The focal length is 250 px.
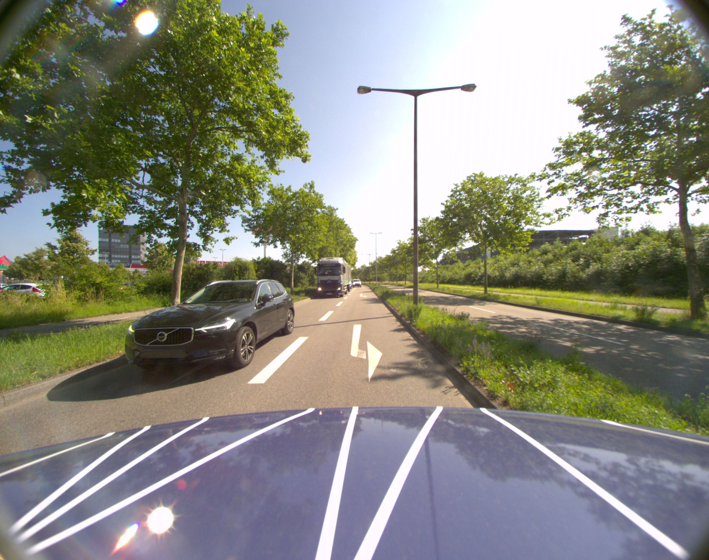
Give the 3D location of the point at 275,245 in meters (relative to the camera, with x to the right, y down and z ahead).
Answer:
(-8.05, -3.75, 24.91)

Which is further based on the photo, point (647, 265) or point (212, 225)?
point (647, 265)

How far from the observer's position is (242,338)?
451 centimetres

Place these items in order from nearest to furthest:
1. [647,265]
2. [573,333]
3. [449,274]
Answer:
[573,333]
[647,265]
[449,274]

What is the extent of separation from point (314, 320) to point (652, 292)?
24.9 metres

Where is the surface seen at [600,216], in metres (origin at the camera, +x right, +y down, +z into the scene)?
(11.11, -3.00, 11.29)

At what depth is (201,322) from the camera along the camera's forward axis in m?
4.24

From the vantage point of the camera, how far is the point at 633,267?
66.1ft

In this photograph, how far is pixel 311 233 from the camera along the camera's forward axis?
80.2ft

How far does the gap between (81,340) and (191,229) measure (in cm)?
662

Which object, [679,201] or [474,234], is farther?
[474,234]

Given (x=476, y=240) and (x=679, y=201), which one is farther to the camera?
(x=476, y=240)

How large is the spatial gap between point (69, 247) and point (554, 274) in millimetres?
45639

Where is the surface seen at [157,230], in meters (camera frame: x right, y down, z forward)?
(-8.98, -2.38, 11.26)

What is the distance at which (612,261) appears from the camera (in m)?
22.4

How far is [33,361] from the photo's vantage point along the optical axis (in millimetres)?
4381

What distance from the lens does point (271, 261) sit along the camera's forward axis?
36983mm

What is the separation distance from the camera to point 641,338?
7265 mm

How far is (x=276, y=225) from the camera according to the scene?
20.6 m

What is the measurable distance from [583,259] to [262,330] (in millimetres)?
33907

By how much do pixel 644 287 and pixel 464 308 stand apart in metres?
16.1

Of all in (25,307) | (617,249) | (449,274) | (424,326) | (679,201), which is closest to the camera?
(424,326)

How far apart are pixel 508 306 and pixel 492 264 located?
4120 cm
